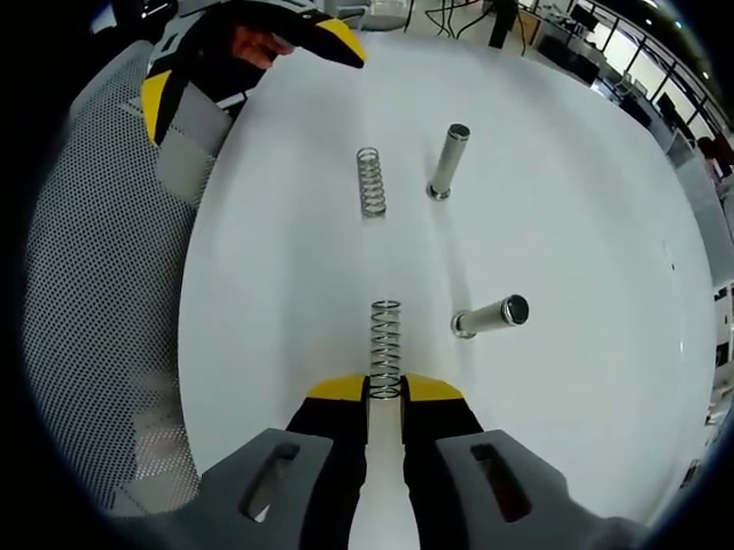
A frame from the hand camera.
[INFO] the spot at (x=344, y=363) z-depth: 12.6 centimetres.
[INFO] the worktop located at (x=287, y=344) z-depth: 12.9 centimetres.
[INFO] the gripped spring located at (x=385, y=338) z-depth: 12.9 centimetres.
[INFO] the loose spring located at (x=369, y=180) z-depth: 16.1 centimetres.
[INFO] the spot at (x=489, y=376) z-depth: 12.3 centimetres.
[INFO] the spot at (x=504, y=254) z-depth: 14.7 centimetres.
